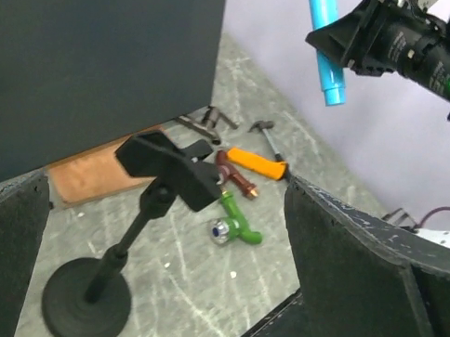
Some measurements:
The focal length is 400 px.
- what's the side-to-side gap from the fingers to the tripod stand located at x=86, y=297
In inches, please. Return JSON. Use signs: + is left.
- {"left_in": 4.3}
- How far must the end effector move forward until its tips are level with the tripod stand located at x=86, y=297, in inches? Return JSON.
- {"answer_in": 2.7}
